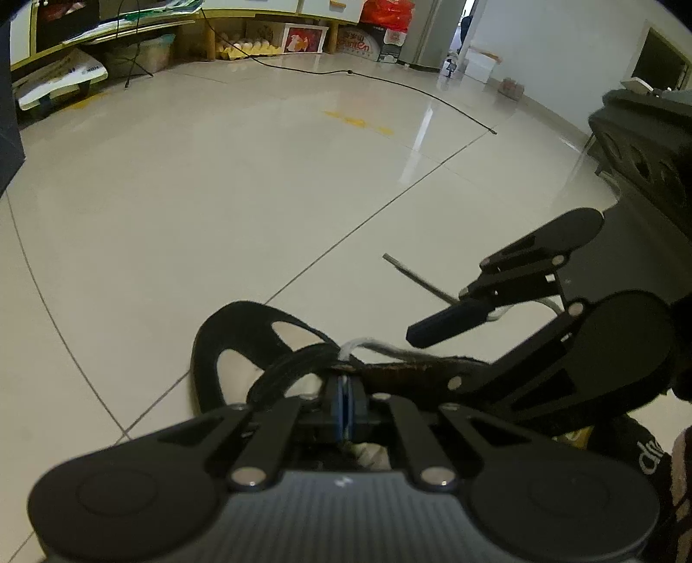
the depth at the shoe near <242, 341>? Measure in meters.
Seen from the camera, the shoe near <242, 341> lies at a depth of 0.188 meters.
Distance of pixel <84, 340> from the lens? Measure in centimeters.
The camera sees pixel <84, 340> at a depth of 18.8 centimeters.
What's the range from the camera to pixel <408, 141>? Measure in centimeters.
The camera is separated from pixel <408, 141> by 56.2 centimeters.
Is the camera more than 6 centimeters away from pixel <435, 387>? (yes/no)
yes
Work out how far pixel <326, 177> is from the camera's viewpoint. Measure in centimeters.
The distance from the camera to pixel <326, 177> is 39.5 centimeters.
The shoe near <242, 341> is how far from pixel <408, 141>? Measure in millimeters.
Pixel <408, 141> and the shoe near <242, 341> are 537 millimeters apart.
